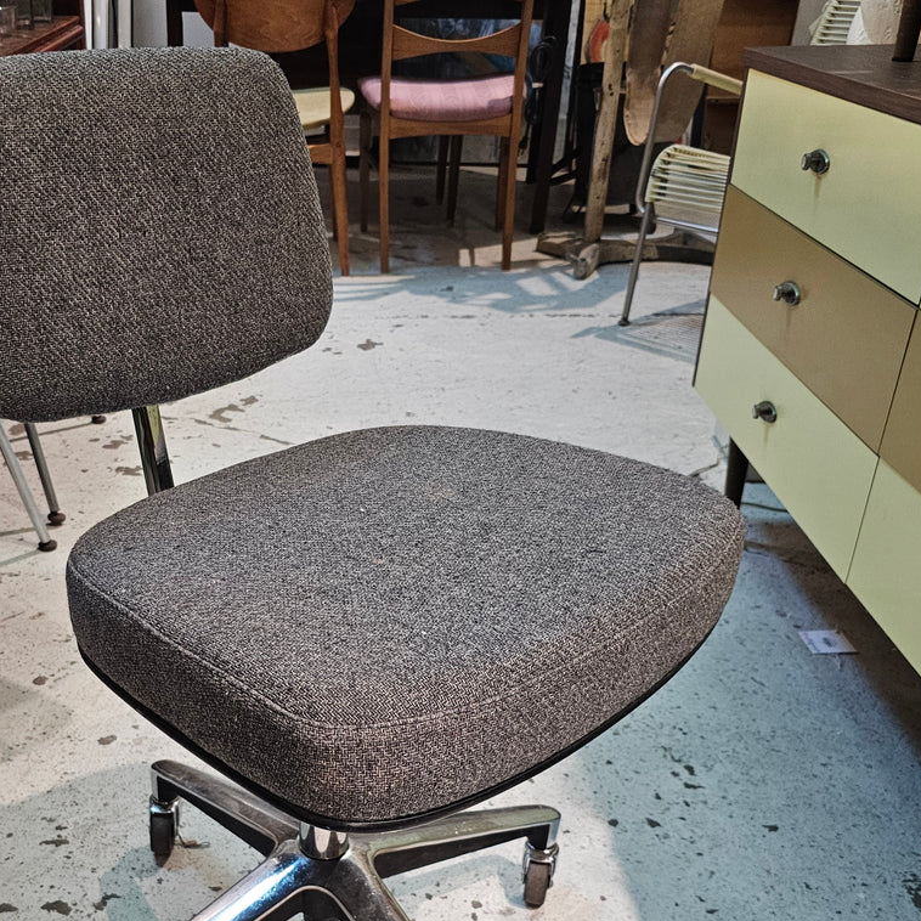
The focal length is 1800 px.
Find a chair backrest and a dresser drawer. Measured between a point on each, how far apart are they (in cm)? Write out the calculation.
Chair backrest: at (123, 226), depth ≈ 152.5 cm
Dresser drawer: at (790, 441), depth ≈ 213.7 cm
Gap in the image plane ≈ 74.6 cm
Depth gap = 213.7 - 152.5 = 61.2 cm
Straight-line distance = √(gap in the image plane² + depth gap²) = √(74.6² + 61.2²) = 96.5 cm
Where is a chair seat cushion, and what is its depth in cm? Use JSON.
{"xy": [404, 610], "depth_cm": 133.8}
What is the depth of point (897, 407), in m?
1.814
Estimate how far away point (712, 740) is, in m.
2.027
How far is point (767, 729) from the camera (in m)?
2.046
